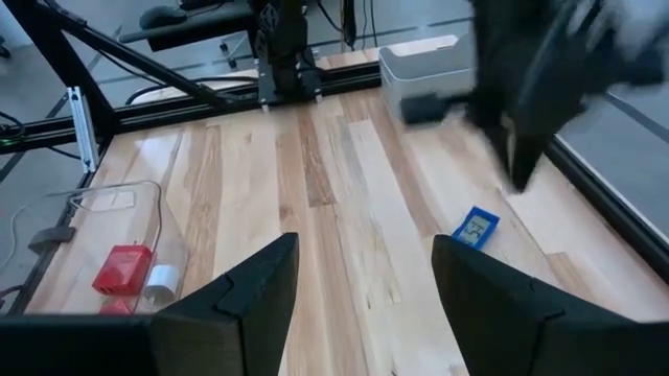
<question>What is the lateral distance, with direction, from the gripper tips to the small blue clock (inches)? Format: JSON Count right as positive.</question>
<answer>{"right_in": 6.3}</answer>
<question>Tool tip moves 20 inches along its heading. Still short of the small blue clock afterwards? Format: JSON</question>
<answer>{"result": false}</answer>
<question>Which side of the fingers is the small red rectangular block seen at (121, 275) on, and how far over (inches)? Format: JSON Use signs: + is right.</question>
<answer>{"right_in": -10.3}</answer>
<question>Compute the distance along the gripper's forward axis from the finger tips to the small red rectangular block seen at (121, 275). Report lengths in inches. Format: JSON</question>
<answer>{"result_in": 9.5}</answer>
